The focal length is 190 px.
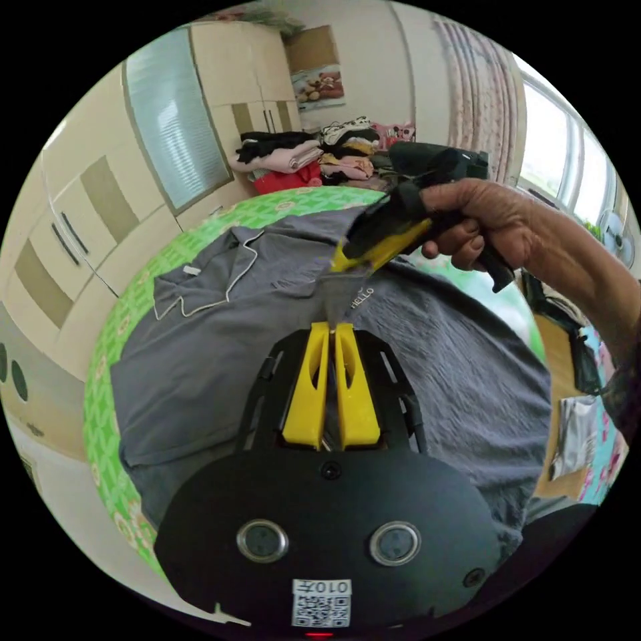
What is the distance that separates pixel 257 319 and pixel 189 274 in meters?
0.254

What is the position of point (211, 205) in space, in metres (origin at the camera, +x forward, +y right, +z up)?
(0.834, -0.639, 0.702)

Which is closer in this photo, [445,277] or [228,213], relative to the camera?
[445,277]

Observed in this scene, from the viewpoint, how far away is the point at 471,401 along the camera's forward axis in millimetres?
152

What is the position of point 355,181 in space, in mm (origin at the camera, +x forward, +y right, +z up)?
(1118, 238, 1065)

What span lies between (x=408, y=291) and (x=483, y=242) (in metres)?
0.131

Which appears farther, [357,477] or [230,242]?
[230,242]

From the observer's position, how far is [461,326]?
0.655 ft

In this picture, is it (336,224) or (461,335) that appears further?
(336,224)

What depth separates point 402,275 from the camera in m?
0.253

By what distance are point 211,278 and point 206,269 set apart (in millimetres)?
48

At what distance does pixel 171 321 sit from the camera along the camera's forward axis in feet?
0.935

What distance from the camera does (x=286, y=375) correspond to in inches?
3.35

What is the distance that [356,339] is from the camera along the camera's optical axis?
0.107 m

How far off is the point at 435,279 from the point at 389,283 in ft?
0.213

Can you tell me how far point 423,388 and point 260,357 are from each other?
0.182 metres

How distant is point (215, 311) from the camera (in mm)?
261

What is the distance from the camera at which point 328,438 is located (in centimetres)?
15.5

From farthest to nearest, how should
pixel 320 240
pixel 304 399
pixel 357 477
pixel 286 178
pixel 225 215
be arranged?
pixel 286 178
pixel 225 215
pixel 320 240
pixel 304 399
pixel 357 477

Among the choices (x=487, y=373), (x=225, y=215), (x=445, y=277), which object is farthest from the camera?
(x=225, y=215)

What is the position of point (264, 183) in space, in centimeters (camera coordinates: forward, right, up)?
(85.5, -33.2, 81.9)

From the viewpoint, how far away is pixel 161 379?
0.712ft

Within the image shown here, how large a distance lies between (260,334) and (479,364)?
0.271 metres
